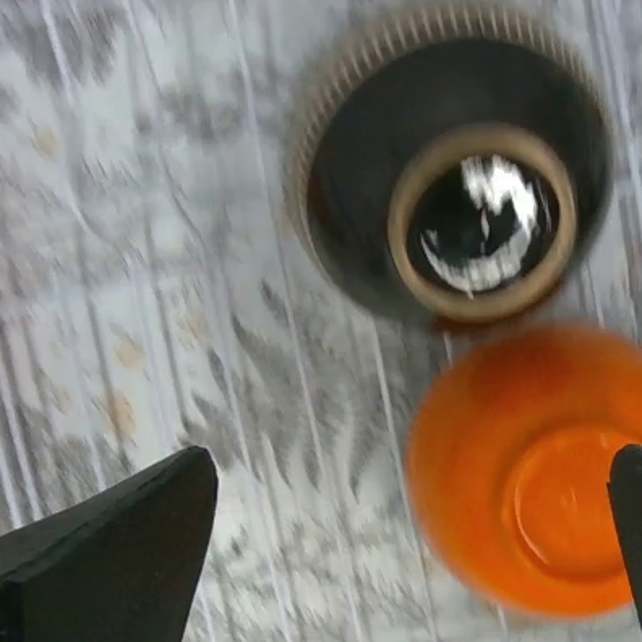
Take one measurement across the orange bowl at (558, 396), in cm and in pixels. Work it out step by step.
Physical size ≈ 10.5 cm
Edges: (475, 591), (620, 338)
Size in the image = sqrt((620 - 475)^2 + (591 - 338)^2) = 292 px
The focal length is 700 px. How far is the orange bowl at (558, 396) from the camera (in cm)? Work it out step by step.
Distance = focal length * physical size / size in the image = 700 * 10.5 / 292 = 25.2 cm
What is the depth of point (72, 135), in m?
0.298
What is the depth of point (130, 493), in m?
0.112
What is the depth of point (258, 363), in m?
0.306
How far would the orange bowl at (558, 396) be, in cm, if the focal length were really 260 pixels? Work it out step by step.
Distance = focal length * physical size / size in the image = 260 * 10.5 / 292 = 9.3 cm
